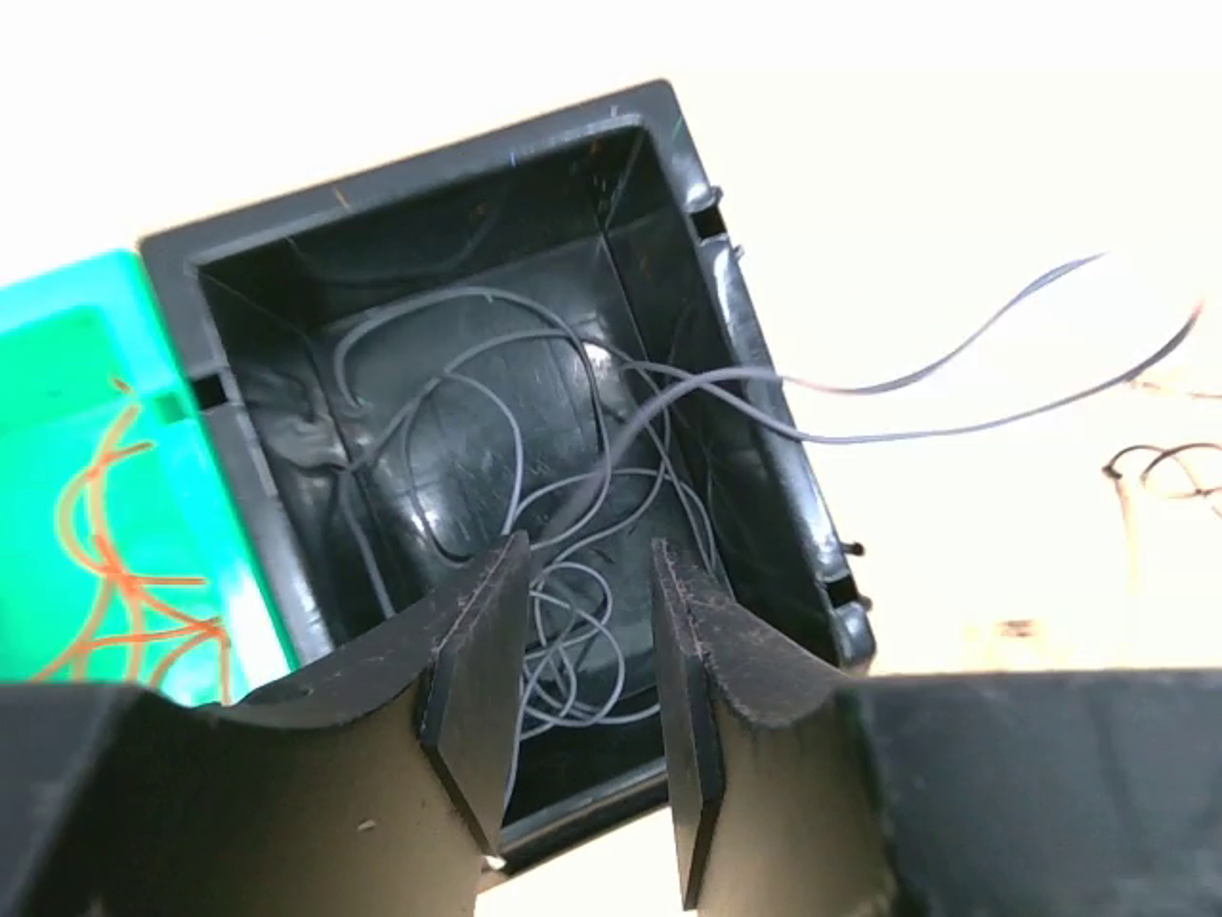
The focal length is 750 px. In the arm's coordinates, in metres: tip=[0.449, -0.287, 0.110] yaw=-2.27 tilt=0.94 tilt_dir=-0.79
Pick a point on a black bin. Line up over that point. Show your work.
Black bin: pixel (440, 211)
Where the gripper would land: (567, 533)
Error right in the image ≈ -0.032 m
Error up in the image ≈ 0.077 m
Image right, in the arm's axes = (cos(yaw), sin(yaw)) = (cos(-2.27), sin(-2.27)) = (-0.644, -0.765)
Image up, in the arm's axes = (-sin(yaw), cos(yaw)) = (0.765, -0.644)
Move = error right × image right + error up × image up = -0.032 × (-0.644, -0.765) + 0.077 × (0.765, -0.644) = (0.080, -0.025) m
New position = tip + move = (0.449, -0.287) + (0.080, -0.025) = (0.529, -0.312) m
Length of the move = √(0.080² + (-0.025)²) = 0.084 m
Lined up already (within 0.02 m)? 0.084 ≥ 0.02, so no
